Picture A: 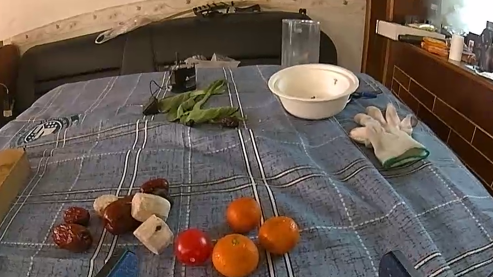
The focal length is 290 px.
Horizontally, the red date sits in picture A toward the left.
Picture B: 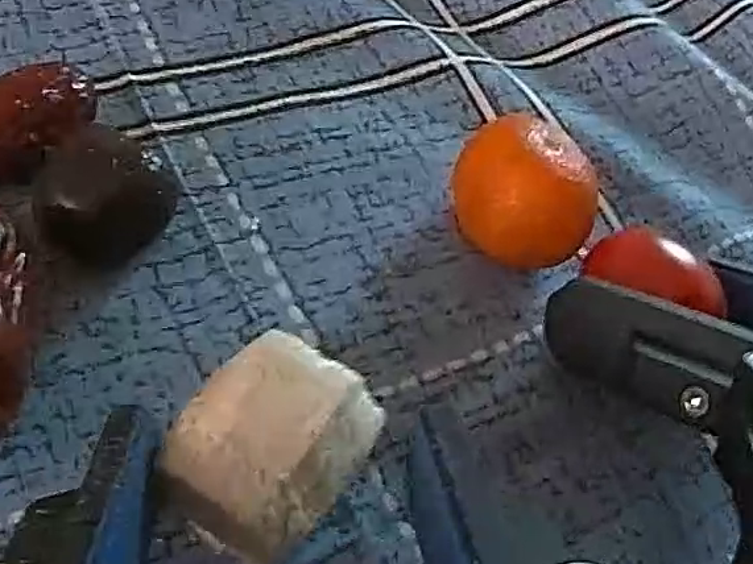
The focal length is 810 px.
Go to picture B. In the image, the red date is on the left.
